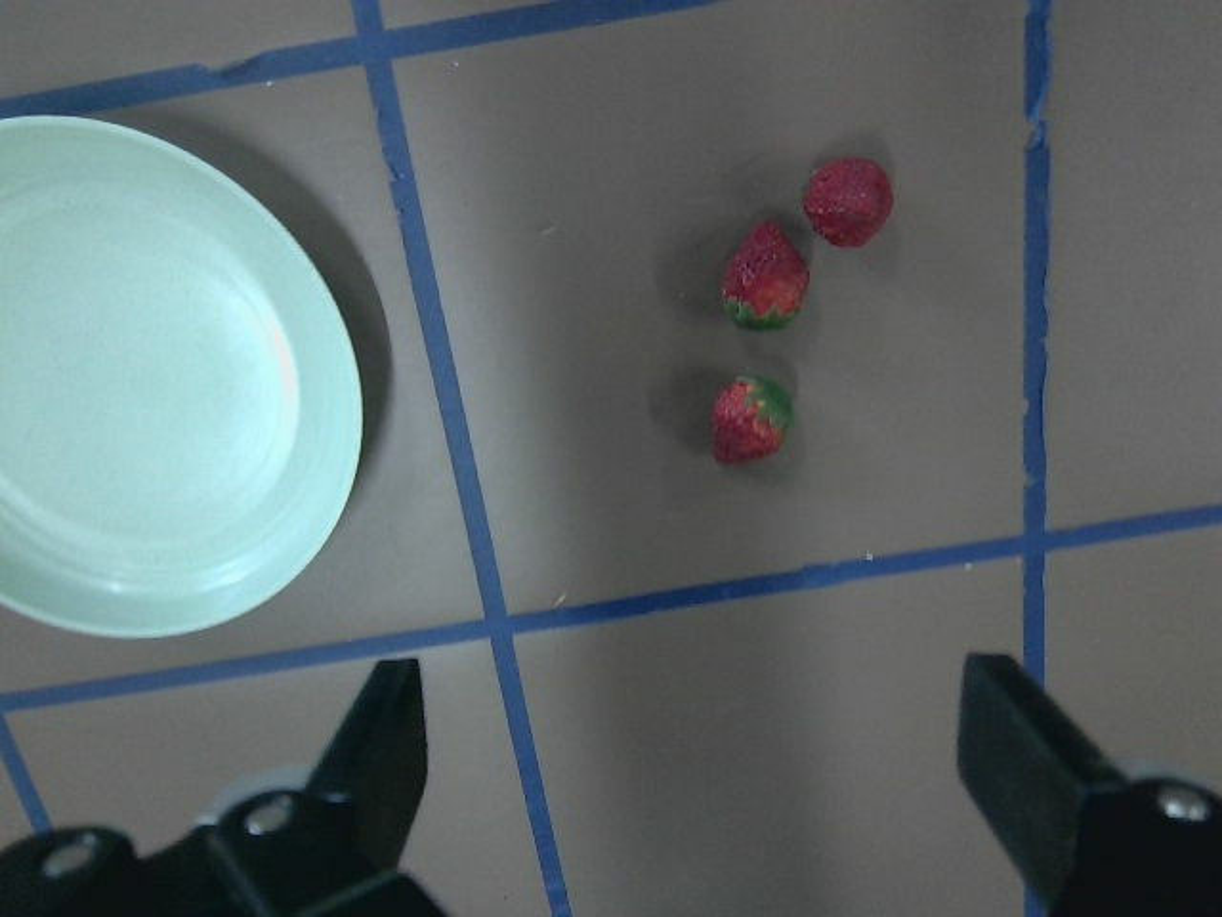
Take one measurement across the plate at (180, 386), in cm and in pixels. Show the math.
True size: about 18.7 cm
Edges: (180, 149), (180, 631)
Apparent size = 631 - 149 = 482 px
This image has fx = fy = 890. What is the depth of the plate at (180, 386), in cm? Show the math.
Distance from the camera = focal length * true size / apparent size = 890 * 18.7 / 482 = 34.5 cm
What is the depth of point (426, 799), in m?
0.425
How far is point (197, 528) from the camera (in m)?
0.366
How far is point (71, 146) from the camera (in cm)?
31.0
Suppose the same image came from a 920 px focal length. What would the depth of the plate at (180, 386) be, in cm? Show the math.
Distance from the camera = focal length * true size / apparent size = 920 * 18.7 / 482 = 35.7 cm
